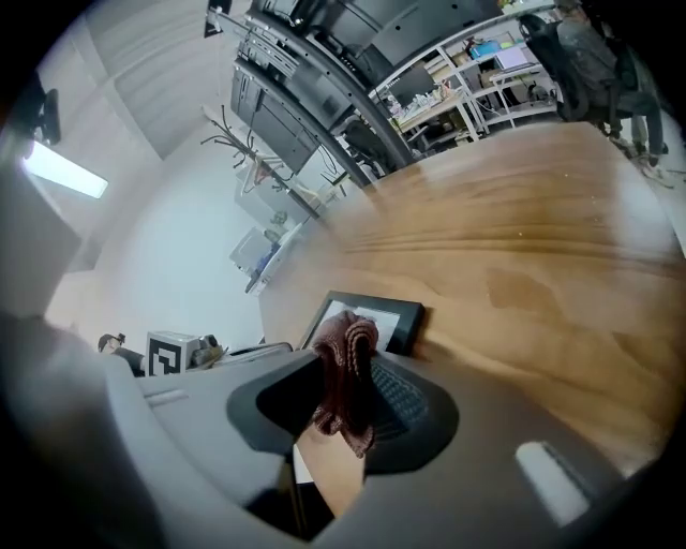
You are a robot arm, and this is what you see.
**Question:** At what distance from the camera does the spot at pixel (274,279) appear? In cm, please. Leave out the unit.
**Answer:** 67.9

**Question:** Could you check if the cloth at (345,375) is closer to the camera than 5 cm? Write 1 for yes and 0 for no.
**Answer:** 0

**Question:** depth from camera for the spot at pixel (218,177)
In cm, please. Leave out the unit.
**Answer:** 158.0

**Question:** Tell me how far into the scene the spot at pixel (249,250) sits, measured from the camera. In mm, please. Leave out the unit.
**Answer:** 1111

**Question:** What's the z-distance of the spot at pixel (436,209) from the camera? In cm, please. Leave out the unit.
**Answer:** 20.8

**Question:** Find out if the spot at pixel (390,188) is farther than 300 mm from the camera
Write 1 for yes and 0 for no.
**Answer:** 1

